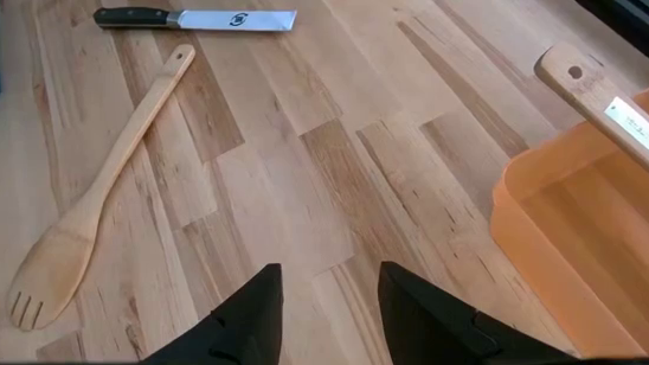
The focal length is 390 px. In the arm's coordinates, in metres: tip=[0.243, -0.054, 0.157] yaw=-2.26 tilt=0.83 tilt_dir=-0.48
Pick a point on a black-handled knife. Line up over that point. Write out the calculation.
Black-handled knife: pixel (130, 17)
Where the gripper would land: (373, 344)
Gap right in the image ≈ -0.237 m
Gap up in the image ≈ 0.349 m
Image right, in the arm's axes = (cos(yaw), sin(yaw)) = (cos(-2.26), sin(-2.26)) = (-0.636, -0.772)
Image up, in the arm's axes = (-sin(yaw), cos(yaw)) = (0.772, -0.636)
Move = gap right · image right + gap up · image up = -0.237 · (-0.636, -0.772) + 0.349 · (0.772, -0.636) = (0.420, -0.039) m
Target = tip + move = (0.243, -0.054) + (0.420, -0.039) = (0.663, -0.093) m
Length of the move = √(0.420² + (-0.039)²) = 0.422 m
Lined up before moving (within 0.02 m)? 0.422 ≥ 0.02, so no
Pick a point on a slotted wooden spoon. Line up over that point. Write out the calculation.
Slotted wooden spoon: pixel (53, 264)
Where the gripper would land: (373, 344)
Gap right in the image ≈ -0.259 m
Gap up in the image ≈ 0.068 m
Image right, in the arm's axes = (cos(yaw), sin(yaw)) = (cos(-2.26), sin(-2.26)) = (-0.636, -0.772)
Image up, in the arm's axes = (-sin(yaw), cos(yaw)) = (0.772, -0.636)
Move = gap right · image right + gap up · image up = -0.259 · (-0.636, -0.772) + 0.068 · (0.772, -0.636) = (0.217, 0.157) m
Target = tip + move = (0.243, -0.054) + (0.217, 0.157) = (0.460, 0.103) m
Length of the move = √(0.217² + 0.157²) = 0.268 m
Lined up before moving (within 0.02 m)? 0.268 ≥ 0.02, so no
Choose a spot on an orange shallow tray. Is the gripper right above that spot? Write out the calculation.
Orange shallow tray: pixel (583, 205)
Where the gripper would land: (373, 344)
Gap right in the image ≈ 0.153 m
Gap up in the image ≈ 0.088 m
Image right, in the arm's axes = (cos(yaw), sin(yaw)) = (cos(-2.26), sin(-2.26)) = (-0.636, -0.772)
Image up, in the arm's axes = (-sin(yaw), cos(yaw)) = (0.772, -0.636)
Move = gap right · image right + gap up · image up = 0.153 · (-0.636, -0.772) + 0.088 · (0.772, -0.636) = (-0.029, -0.174) m
Target = tip + move = (0.243, -0.054) + (-0.029, -0.174) = (0.214, -0.228) m
Length of the move = √((-0.029)² + (-0.174)²) = 0.176 m
Lined up (within 0.02 m)? 0.176 ≥ 0.02, so no
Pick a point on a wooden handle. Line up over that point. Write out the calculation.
Wooden handle: pixel (570, 72)
Where the gripper would land: (373, 344)
Gap right in the image ≈ 0.127 m
Gap up in the image ≈ 0.134 m
Image right, in the arm's axes = (cos(yaw), sin(yaw)) = (cos(-2.26), sin(-2.26)) = (-0.636, -0.772)
Image up, in the arm's axes = (-sin(yaw), cos(yaw)) = (0.772, -0.636)
Move = gap right · image right + gap up · image up = 0.127 · (-0.636, -0.772) + 0.134 · (0.772, -0.636) = (0.023, -0.183) m
Target = tip + move = (0.243, -0.054) + (0.023, -0.183) = (0.266, -0.237) m
Length of the move = √(0.023² + (-0.183)²) = 0.184 m
Lined up before moving (within 0.02 m)? 0.184 ≥ 0.02, so no
